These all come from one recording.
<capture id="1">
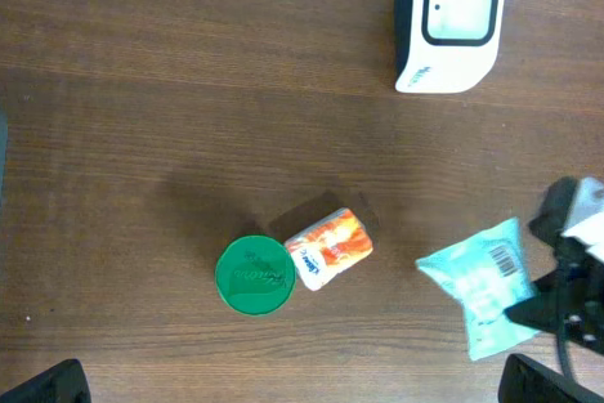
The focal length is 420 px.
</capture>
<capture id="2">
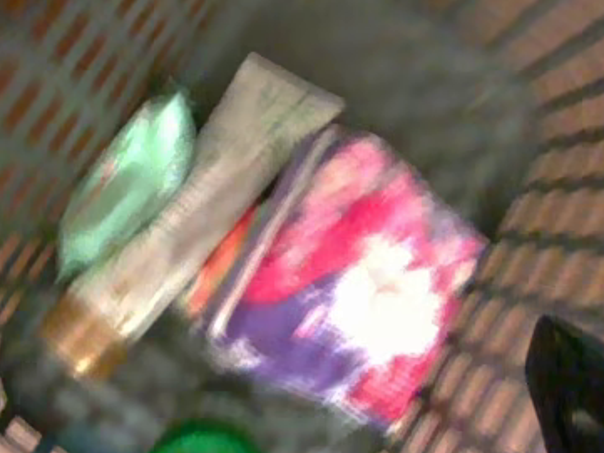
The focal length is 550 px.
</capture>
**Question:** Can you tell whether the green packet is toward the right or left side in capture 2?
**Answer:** Left

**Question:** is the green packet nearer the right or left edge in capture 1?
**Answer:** Right

